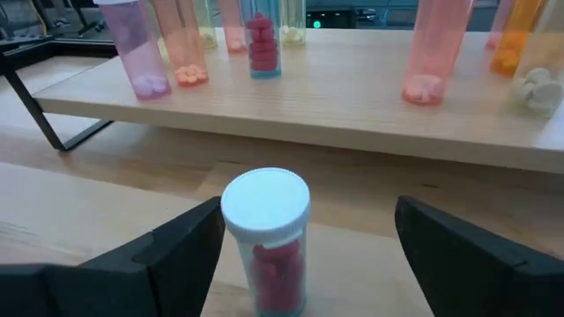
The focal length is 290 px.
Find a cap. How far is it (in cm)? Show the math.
Pixel: (265, 198)
Edge pixels: (221, 207), (309, 207)
Apparent size = 309 − 221 = 88 px
Real size ≈ 2.6 cm
Depth = focal length × real size ÷ apparent size = 290 × 2.6 ÷ 88 = 8.6 cm
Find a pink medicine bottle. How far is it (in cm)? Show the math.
Pixel: (443, 14)
Edge pixels: (411, 45), (456, 54)
Apparent size = √((456 − 411)² + (54 − 45)²) = 46 px
Real size ≈ 2.3 cm
Depth = focal length × real size ÷ apparent size = 290 × 2.3 ÷ 46 = 14.5 cm
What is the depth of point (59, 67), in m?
0.406
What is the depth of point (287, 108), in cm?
17.5
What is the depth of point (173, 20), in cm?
17.5
